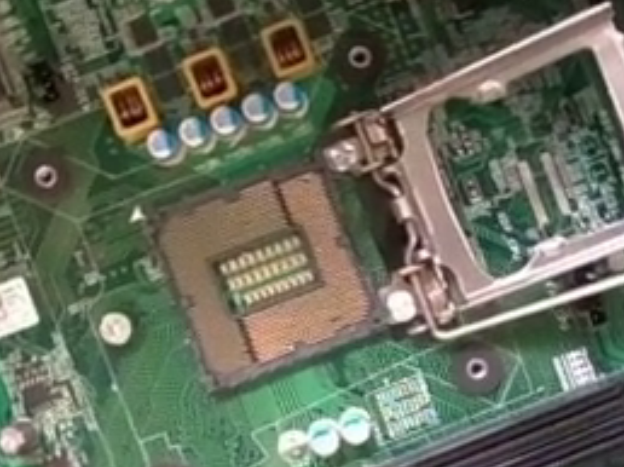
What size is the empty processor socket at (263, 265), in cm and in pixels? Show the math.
Physical span: about 4.1 cm
Endpoints: (234, 190), (300, 361)
Span in the image = sqrt((300 - 234)^2 + (361 - 190)^2) = 183 px
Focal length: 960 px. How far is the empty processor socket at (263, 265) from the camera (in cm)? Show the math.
Depth = focal length * physical span / span in the image = 960 * 4.1 / 183 = 21.5 cm
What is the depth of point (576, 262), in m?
0.198
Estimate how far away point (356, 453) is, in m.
0.219
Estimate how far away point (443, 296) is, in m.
0.213
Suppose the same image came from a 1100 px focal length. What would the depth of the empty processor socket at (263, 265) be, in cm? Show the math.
Depth = focal length * physical span / span in the image = 1100 * 4.1 / 183 = 24.6 cm
